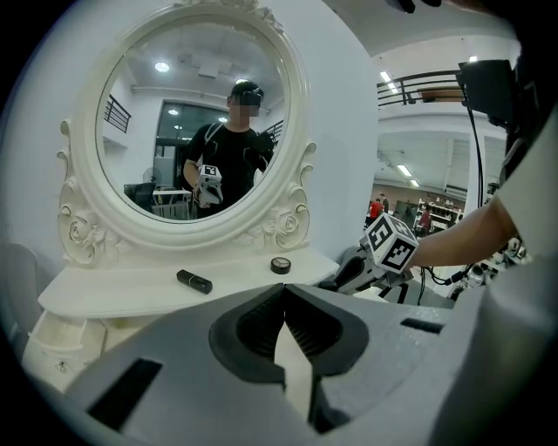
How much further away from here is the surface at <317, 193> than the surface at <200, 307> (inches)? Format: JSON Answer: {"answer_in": 14.2}
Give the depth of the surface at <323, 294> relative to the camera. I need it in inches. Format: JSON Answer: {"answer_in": 3.3}
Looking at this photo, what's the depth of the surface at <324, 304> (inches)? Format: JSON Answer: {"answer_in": 2.8}
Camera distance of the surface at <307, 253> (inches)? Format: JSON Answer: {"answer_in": 16.2}
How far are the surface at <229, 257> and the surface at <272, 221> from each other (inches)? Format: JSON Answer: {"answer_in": 5.5}
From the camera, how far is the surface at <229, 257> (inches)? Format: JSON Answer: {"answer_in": 12.0}
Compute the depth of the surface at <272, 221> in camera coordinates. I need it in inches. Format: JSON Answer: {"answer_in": 13.4}
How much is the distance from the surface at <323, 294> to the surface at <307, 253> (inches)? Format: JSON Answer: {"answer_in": 13.1}
